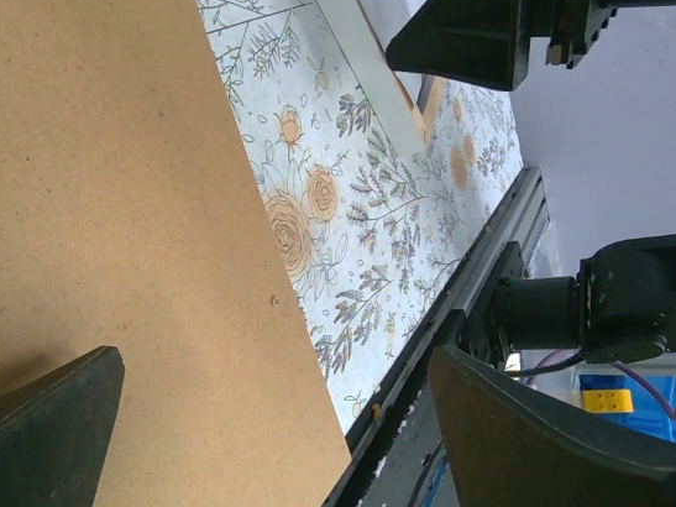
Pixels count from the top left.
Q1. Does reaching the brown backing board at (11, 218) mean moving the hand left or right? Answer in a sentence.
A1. The brown backing board at (11, 218) is positioned to the gripper's left.

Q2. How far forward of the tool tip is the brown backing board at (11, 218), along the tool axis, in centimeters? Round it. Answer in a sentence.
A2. The fingertips would draw level with the brown backing board at (11, 218) after a forward move of 3 centimeters.

